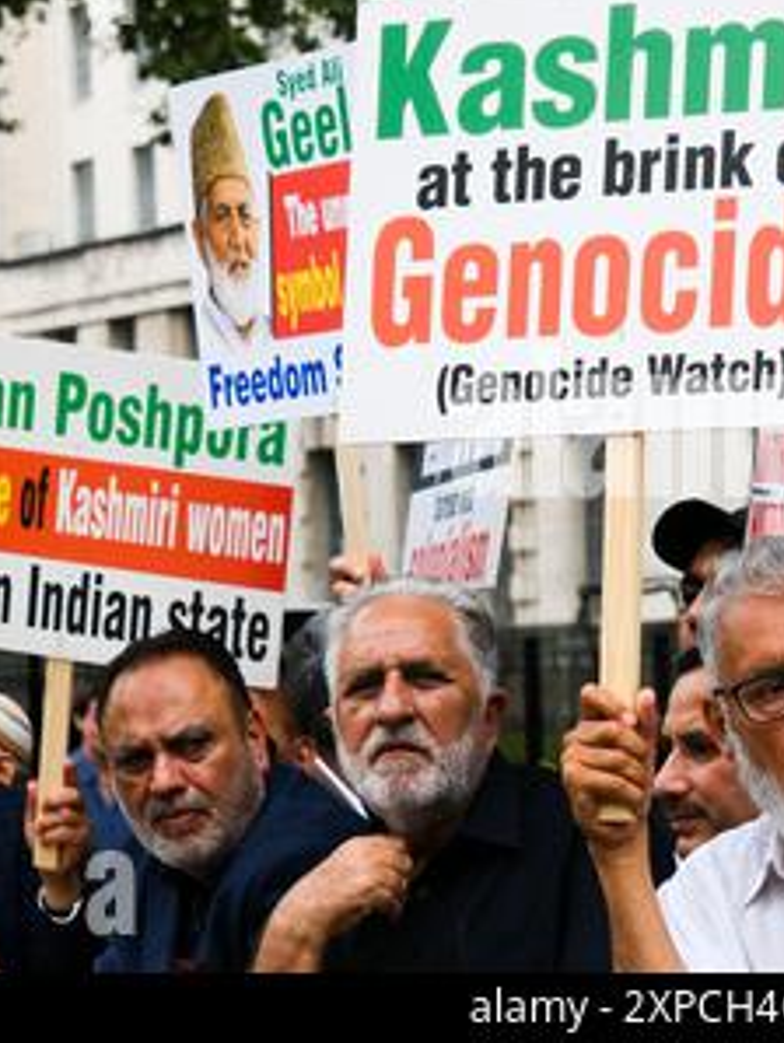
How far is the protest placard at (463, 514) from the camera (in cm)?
1060.2
